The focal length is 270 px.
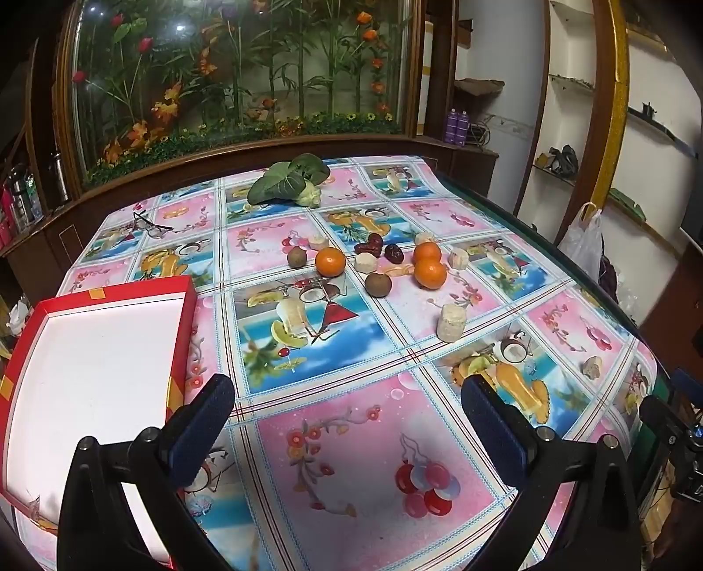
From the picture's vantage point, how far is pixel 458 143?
1.213m

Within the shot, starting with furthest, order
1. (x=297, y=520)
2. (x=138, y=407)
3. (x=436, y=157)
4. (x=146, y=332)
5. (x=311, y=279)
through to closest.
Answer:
(x=436, y=157) → (x=311, y=279) → (x=146, y=332) → (x=138, y=407) → (x=297, y=520)

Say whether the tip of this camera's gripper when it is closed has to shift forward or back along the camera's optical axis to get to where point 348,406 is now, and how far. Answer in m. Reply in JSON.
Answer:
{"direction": "forward", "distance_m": 0.046}

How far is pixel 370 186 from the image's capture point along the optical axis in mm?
494

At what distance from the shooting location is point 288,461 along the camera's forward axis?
0.143m

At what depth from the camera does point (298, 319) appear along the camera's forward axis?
23.4 cm

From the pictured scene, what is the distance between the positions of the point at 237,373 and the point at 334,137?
1.196 m

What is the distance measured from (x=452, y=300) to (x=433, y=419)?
134mm

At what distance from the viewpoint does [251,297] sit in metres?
0.253

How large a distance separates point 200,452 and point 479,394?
0.099 meters

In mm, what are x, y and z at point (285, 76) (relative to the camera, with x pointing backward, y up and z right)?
(-897, 997, -284)

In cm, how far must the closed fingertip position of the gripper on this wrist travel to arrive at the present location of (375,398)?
6.5

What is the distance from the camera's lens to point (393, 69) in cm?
101.1

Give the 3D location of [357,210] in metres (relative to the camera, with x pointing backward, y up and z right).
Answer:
(-0.414, 0.138, 0.014)

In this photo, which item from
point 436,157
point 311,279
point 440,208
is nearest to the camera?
point 311,279

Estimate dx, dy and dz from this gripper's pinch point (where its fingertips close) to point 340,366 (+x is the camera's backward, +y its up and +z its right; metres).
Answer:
(-0.070, -0.018, -0.006)

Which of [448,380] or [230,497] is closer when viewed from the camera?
[230,497]

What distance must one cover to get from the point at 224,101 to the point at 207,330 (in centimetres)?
117.4

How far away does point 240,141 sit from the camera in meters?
0.995

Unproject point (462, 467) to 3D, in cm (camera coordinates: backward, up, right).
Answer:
(-14.0, -11.0, 7.4)

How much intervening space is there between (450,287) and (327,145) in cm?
109.8

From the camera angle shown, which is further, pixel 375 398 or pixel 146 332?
pixel 146 332

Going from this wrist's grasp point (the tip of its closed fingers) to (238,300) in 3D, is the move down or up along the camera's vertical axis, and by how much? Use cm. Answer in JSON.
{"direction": "up", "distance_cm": 3.2}

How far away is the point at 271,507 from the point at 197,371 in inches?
4.69

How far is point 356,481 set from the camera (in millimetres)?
136

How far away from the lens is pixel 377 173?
0.514m

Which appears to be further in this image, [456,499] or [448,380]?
[448,380]
